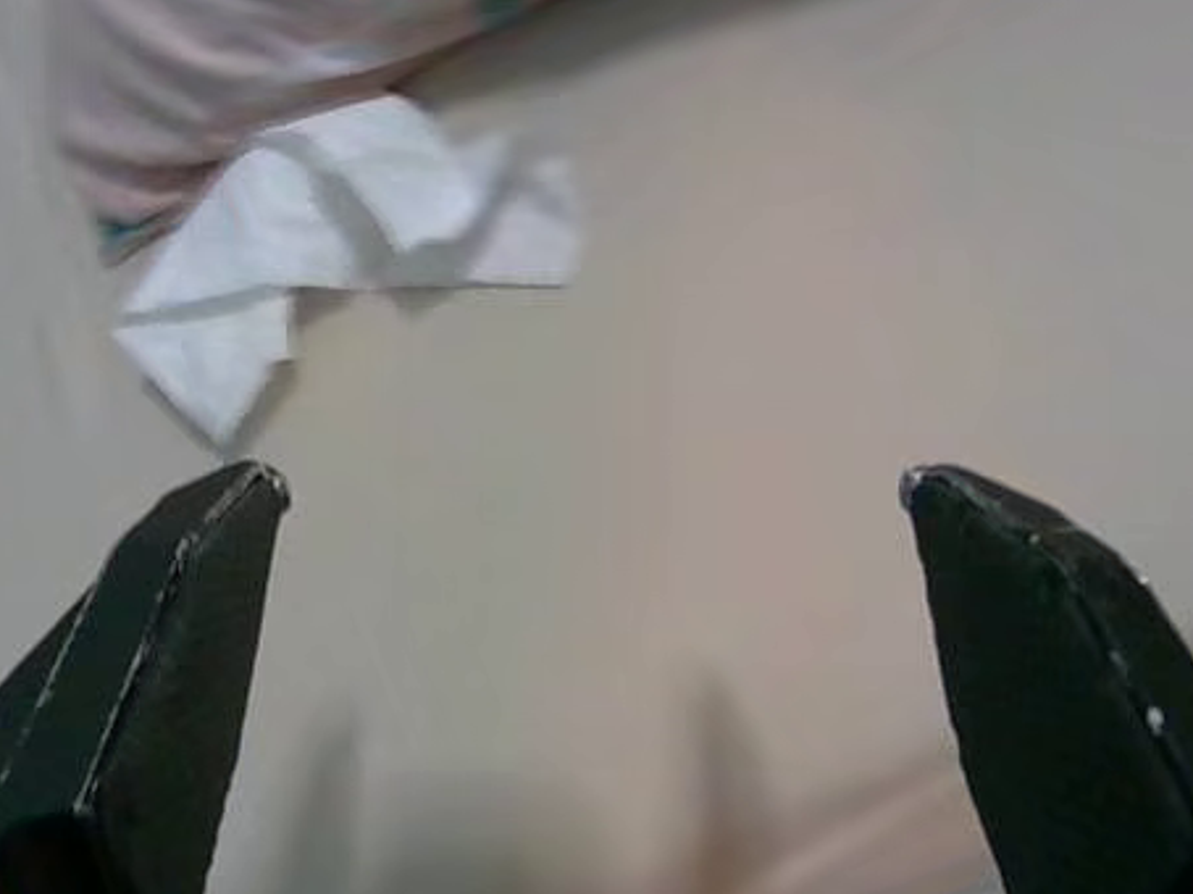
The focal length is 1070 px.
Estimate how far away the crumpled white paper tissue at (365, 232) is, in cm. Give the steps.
True span ≈ 12.6 cm
Edge pixels: (128, 349), (520, 157)
Span in pixels = √((520 − 128)² + (349 − 157)²) = 436 px
Distance from the camera = focal length × true span / span in pixels = 1070 × 12.6 / 436 = 30.9 cm
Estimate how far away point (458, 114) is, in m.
0.303
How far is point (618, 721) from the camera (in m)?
0.229
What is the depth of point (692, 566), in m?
0.231
